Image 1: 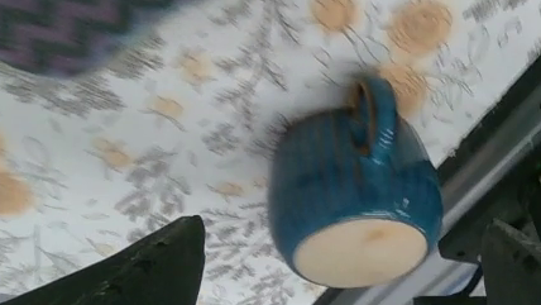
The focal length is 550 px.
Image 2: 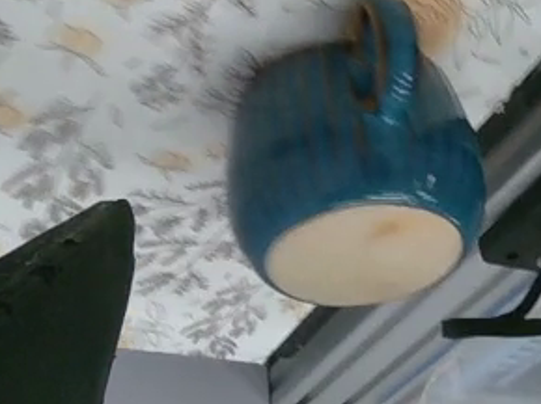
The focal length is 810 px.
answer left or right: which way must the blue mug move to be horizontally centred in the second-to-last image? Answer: Left.
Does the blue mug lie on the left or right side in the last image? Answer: Right.
